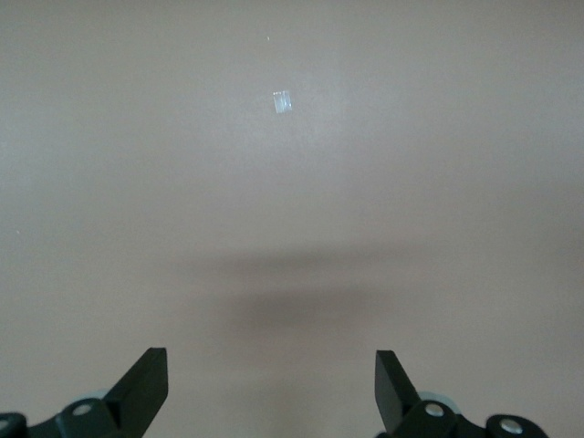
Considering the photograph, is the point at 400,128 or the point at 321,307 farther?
the point at 321,307

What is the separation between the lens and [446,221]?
0.56m

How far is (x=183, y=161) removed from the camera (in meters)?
0.55

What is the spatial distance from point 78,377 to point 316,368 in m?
0.42

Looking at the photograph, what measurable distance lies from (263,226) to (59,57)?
1.307 ft

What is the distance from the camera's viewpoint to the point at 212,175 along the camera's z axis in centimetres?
55.3

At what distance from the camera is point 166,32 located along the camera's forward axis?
0.52 m

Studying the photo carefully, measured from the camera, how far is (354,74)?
522 mm

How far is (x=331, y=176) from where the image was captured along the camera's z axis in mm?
550

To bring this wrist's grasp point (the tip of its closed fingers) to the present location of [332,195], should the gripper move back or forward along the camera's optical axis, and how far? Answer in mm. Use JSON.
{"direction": "forward", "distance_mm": 391}

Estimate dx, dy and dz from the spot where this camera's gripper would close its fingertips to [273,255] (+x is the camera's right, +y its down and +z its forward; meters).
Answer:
(-0.025, -0.009, 0.410)

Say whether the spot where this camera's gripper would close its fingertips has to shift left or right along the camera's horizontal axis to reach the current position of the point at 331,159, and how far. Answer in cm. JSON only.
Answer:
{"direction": "right", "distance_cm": 6.7}

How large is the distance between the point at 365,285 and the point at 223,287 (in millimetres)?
235

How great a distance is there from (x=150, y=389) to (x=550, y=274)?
0.64 m

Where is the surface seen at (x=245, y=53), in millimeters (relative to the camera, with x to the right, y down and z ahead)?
(-74, -251, 520)

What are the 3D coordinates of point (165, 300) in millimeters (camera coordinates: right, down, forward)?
(-217, 131, 593)

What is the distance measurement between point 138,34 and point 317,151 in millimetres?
316

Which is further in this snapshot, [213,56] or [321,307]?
[321,307]

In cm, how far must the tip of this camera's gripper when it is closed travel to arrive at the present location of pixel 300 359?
47.6

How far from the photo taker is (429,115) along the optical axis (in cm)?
53.0

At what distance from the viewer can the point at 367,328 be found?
0.59 meters

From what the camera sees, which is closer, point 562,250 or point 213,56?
point 213,56

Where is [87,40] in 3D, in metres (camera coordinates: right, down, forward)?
(-0.309, -0.272, 0.522)

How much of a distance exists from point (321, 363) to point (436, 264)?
0.841 feet

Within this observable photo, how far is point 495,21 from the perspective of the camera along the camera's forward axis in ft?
1.66
